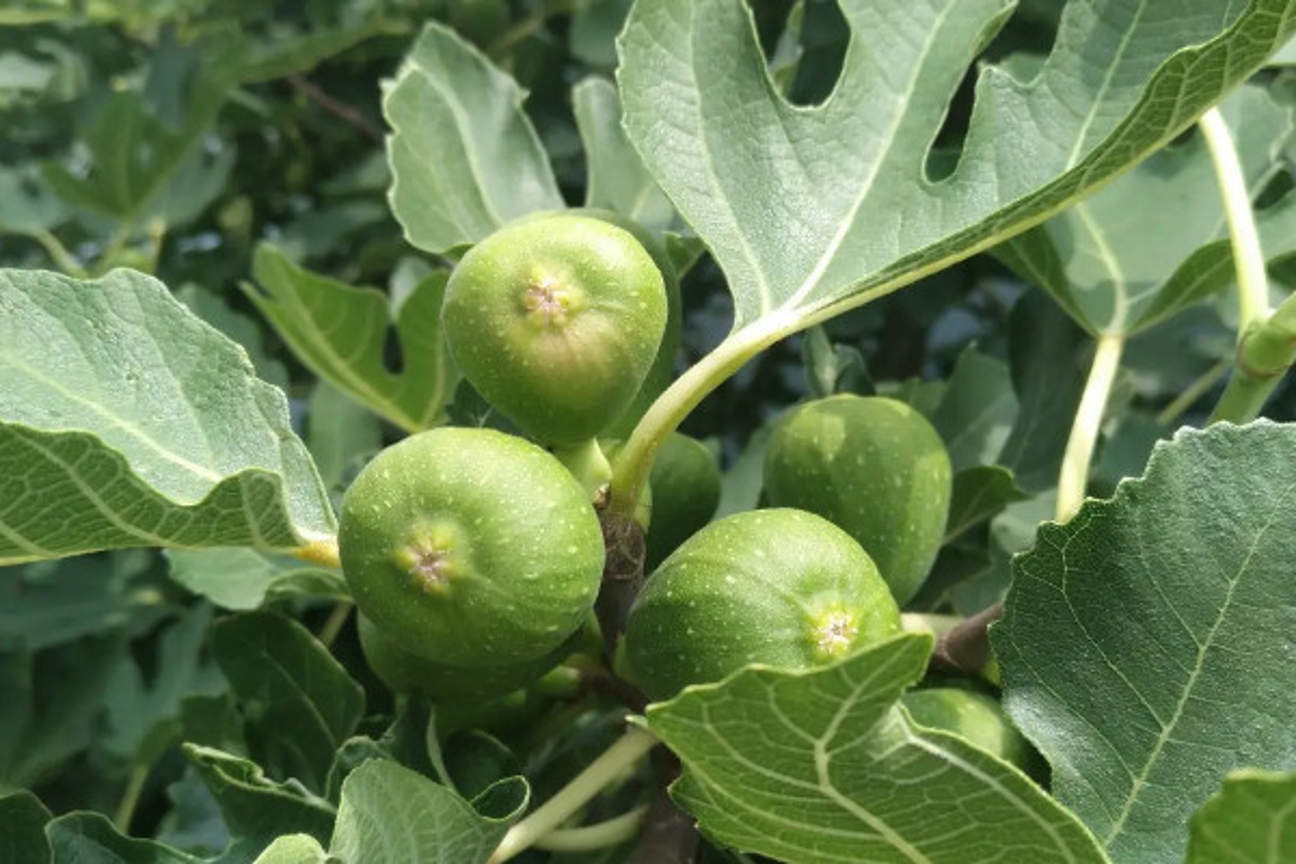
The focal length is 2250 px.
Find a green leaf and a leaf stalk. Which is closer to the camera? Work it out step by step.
Green leaf: pixel (461, 145), depth ~ 45.8 cm
Leaf stalk: pixel (1087, 424), depth ~ 40.7 cm
Depths: 40.7 < 45.8
Closer to the camera: leaf stalk
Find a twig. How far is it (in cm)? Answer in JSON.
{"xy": [335, 106], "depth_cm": 70.9}
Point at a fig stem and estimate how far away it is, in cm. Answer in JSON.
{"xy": [1238, 223], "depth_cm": 40.7}
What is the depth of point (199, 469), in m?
0.36
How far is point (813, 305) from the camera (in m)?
0.39
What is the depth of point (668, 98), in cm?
40.4
